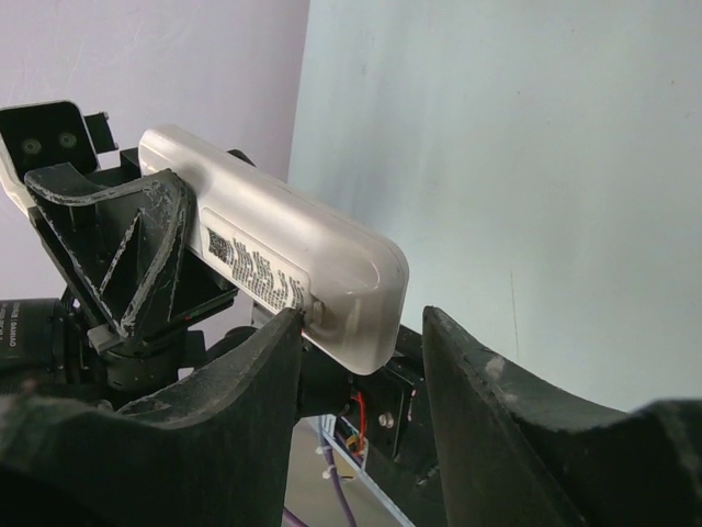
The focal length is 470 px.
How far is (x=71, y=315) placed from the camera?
28.4 cm

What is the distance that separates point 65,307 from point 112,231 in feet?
0.357

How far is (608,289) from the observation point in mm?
258

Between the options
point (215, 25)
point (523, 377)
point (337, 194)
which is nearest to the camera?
point (523, 377)

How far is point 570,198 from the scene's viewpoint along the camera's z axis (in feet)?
0.921

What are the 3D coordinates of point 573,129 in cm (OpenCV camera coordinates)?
(13.5, -8.2, 28.2)

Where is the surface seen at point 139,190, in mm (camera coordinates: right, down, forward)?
(-79, -27, 178)

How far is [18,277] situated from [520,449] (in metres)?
0.685

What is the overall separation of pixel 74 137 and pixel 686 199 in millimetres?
329

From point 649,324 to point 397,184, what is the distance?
25.2 cm

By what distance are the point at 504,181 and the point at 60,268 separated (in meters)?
0.273

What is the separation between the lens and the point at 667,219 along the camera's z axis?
0.762 feet

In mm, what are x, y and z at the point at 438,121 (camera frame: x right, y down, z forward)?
(73, -119, 393)

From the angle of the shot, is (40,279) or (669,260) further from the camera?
(40,279)

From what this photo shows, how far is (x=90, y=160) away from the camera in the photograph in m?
0.278

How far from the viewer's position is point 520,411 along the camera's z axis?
6.9 centimetres

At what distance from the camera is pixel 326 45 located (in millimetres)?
587

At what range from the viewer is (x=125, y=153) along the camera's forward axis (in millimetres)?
257

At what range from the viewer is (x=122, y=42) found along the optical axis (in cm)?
60.2

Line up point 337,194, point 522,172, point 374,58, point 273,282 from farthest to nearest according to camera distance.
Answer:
point 337,194, point 374,58, point 522,172, point 273,282

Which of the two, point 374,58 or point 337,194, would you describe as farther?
point 337,194

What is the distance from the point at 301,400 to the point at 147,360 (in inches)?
6.76

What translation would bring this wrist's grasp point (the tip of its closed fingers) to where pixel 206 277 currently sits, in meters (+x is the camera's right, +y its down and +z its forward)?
(-0.074, -0.011, 0.085)

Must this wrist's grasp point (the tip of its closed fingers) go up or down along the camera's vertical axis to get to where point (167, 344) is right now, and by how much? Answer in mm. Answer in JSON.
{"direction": "down", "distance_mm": 31}

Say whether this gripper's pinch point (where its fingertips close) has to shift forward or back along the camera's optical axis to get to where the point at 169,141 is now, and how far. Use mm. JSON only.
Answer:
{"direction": "forward", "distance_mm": 32}

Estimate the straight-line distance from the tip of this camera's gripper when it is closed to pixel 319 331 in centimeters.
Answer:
1.4

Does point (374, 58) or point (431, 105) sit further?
point (374, 58)
